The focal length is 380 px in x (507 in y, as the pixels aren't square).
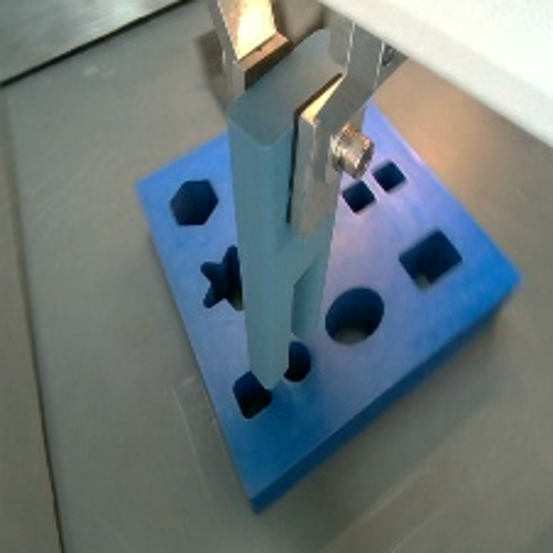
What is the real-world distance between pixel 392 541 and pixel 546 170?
0.32m

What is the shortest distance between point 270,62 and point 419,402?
244 mm

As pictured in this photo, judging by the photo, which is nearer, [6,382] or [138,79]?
[6,382]

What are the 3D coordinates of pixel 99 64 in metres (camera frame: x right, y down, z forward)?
(-0.242, -0.217, 0.504)

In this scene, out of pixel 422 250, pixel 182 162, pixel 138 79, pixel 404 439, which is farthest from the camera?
pixel 138 79

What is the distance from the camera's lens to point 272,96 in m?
0.12

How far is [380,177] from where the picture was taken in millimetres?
350

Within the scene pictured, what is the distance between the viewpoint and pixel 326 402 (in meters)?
0.26

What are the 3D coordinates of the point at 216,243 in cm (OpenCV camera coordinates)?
(-4.9, -2.0, 31.3)

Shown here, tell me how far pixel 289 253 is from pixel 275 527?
17.4 cm

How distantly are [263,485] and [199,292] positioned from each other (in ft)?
0.38

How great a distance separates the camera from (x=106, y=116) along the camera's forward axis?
1.507ft

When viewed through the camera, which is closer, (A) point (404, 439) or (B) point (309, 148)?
(B) point (309, 148)

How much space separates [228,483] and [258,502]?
0.145ft

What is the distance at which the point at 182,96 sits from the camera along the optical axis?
46.7 centimetres

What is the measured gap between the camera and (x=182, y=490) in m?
0.28

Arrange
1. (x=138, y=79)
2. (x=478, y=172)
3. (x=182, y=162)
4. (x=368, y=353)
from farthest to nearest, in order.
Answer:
(x=138, y=79) > (x=478, y=172) > (x=182, y=162) > (x=368, y=353)

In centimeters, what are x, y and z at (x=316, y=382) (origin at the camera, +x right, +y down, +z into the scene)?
(2.7, 5.4, 26.2)

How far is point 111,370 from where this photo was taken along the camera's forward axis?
0.32 meters

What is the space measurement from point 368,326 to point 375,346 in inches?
2.02

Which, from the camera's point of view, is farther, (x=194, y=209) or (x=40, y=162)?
(x=40, y=162)

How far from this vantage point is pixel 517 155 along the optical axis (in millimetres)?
406

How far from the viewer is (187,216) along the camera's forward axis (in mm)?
362
